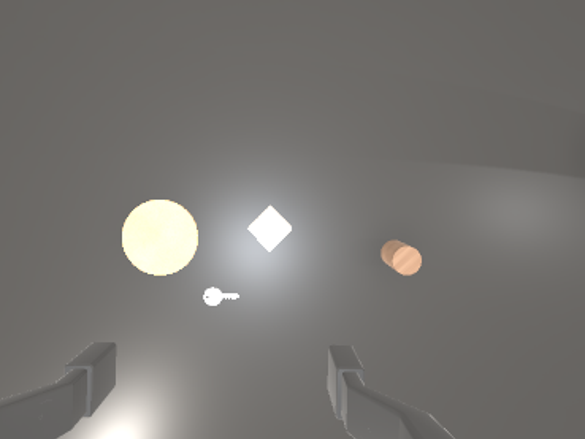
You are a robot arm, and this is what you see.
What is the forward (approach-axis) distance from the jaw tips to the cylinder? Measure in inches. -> The forward offset of the cylinder from the gripper's fingertips along the approach axis is 9.5 inches.
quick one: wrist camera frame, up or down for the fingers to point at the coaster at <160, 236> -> For the jaws to point directly at the coaster, the camera frame direction is up.
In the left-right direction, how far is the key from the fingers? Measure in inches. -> With respect to the gripper tips, the lateral displacement of the key is 1.9 inches left.
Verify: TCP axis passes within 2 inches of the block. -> Yep
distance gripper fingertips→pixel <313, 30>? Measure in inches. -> The distance from the fingertips to pixel <313, 30> is 15.7 inches.
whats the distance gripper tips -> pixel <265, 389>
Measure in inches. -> The gap between the jaw tips and pixel <265, 389> is about 13.5 inches.
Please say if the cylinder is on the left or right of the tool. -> In this image, the cylinder sits on the gripper's right.
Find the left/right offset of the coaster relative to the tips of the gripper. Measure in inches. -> Compared with the fingertips, the coaster sits off to the side by 4.7 inches left.
